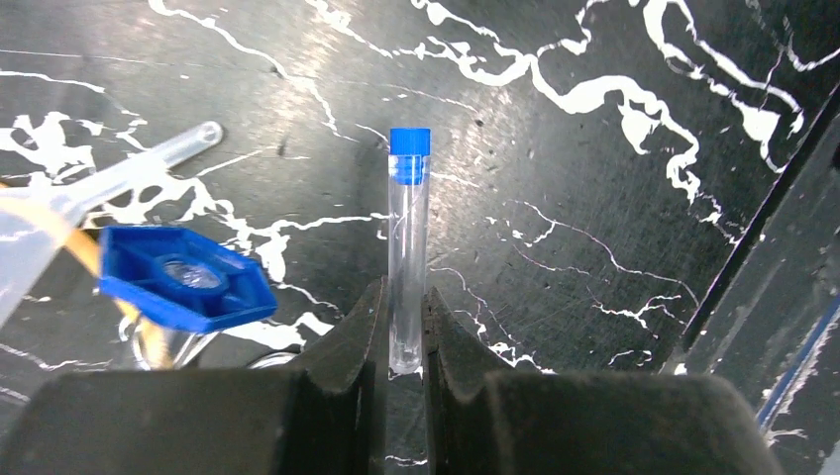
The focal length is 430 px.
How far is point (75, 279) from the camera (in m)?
0.158
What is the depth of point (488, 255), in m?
0.184
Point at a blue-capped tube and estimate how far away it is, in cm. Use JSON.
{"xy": [409, 162], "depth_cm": 12.9}
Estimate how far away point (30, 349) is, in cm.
16.1
